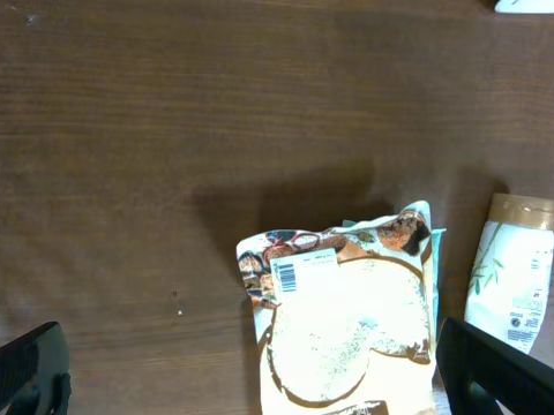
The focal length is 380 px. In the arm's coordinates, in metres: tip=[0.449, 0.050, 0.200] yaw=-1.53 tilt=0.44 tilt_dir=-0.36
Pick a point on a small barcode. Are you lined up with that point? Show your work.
Small barcode: at (285, 270)
Where the gripper would land: (204, 237)
Gap right in the image ~ 0.057 m
Gap up in the image ~ -0.020 m
Image right, in the arm's axes = (cos(yaw), sin(yaw)) = (cos(-1.53), sin(-1.53)) = (0.041, -0.999)
Image up, in the arm's axes = (-sin(yaw), cos(yaw)) = (0.999, 0.041)
Move = gap right * image right + gap up * image up = 0.057 * (0.041, -0.999) + (-0.020) * (0.999, 0.041) = (-0.018, -0.058) m
New position = tip + move = (0.449, 0.050) + (-0.018, -0.058) = (0.431, -0.008) m
Distance to move = sqrt((-0.018)**2 + (-0.058)**2) = 0.061 m
Lined up (within 0.02 m)? 0.061 >= 0.02, so no
